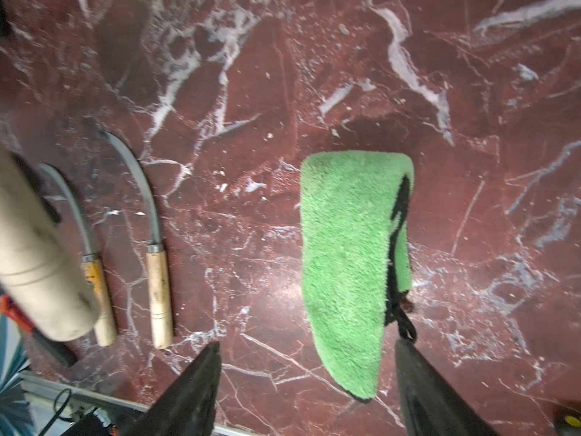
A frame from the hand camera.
### Which direction, left or right from the camera's perspective, does the grey blade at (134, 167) travel if someone pushes it directly toward the green rag?
[A] right
[B] left
A

### If the labelled handle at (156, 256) were knocked straight sideways toward the farther of the photo's left and right edges, which edge would it head for, left or right?
[A] left
[B] right
B

### Is the strip of image to the left of the grey blade narrower than the strip to its right?
[A] yes
[B] no
A

### Which way should the camera pan to bring the labelled handle to the centre of the view, right or left?
[A] right
[B] left
B

### Which of the labelled handle or the green rag would a ball rolled straight from the camera at constant speed take longer to hit, if aimed at each in turn?
[A] the labelled handle
[B] the green rag
A

### Assuming identical actual sizes, which would cover more pixels: the green rag or the labelled handle?
[A] the green rag
[B] the labelled handle
A

